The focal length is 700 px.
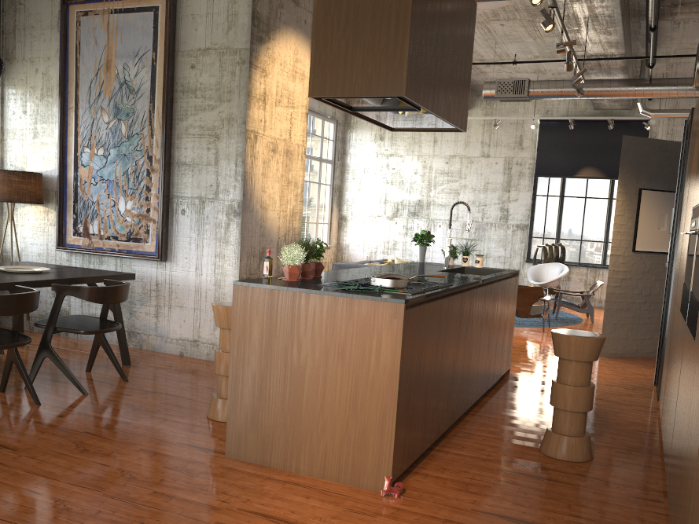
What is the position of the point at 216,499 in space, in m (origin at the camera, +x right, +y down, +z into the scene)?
(-0.80, 1.44, 4.14)

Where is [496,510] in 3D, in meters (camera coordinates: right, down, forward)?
(0.91, 1.54, 4.28)

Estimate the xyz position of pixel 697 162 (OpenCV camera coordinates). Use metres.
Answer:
(2.68, -0.77, 5.49)

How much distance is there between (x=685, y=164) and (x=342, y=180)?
1294 cm

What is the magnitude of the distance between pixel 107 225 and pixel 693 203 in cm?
635

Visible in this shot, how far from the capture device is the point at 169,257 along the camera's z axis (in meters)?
8.19

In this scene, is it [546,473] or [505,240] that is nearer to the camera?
[546,473]

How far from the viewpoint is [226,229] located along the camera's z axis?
7.88 meters

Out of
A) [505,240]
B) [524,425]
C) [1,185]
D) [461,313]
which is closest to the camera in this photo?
[461,313]

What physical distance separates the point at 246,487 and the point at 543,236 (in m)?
14.4

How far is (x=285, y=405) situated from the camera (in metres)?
4.67

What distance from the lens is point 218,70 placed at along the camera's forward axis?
784 centimetres

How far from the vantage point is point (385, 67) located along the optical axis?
4388mm

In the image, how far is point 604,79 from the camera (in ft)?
42.2

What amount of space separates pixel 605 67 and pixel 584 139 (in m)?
4.60

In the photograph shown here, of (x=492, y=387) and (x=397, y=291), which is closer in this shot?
(x=397, y=291)

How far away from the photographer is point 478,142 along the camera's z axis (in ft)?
58.9

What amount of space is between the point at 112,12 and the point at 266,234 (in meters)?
3.18

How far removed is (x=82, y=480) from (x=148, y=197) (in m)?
4.51

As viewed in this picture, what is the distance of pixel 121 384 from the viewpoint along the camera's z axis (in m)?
6.66

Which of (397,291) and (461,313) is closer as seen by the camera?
(397,291)

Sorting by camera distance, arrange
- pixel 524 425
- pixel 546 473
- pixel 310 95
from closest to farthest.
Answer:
pixel 310 95
pixel 546 473
pixel 524 425

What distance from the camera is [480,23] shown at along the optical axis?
40.9 feet
